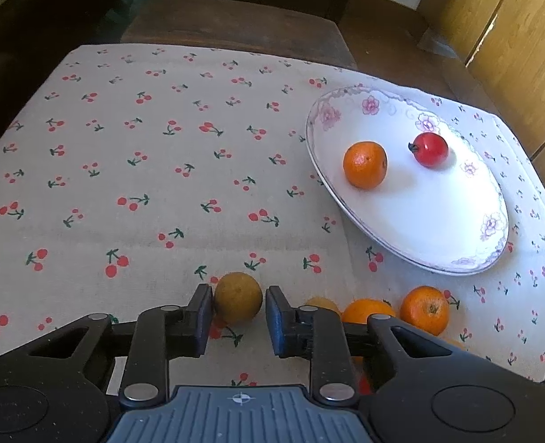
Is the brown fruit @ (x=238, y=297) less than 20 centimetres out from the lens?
yes
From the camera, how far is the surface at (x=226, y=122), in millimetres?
259 millimetres
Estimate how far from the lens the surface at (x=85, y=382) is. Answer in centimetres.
5.8 centimetres
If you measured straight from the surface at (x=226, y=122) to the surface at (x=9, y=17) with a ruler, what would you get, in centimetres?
24.6 centimetres
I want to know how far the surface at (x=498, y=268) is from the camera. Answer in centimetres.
24.3 centimetres
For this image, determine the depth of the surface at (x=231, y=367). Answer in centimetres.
15.7 centimetres
